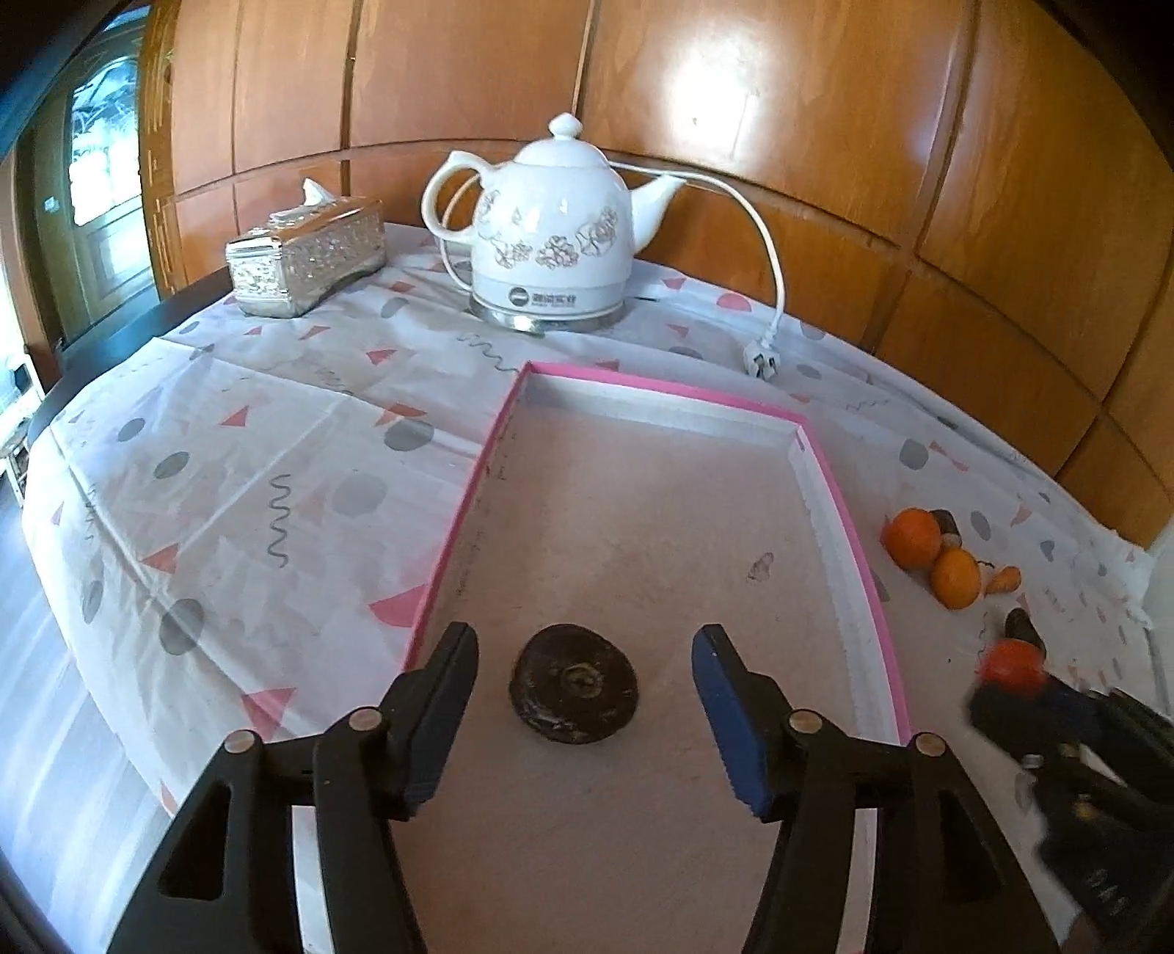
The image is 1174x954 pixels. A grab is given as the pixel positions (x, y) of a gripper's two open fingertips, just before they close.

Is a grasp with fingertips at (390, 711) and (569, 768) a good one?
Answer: No

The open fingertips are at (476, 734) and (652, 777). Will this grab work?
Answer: No

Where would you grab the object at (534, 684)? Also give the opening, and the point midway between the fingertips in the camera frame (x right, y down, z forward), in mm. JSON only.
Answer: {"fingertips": [[486, 669], [659, 716]], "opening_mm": 66, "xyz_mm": [-4, 66, 154]}

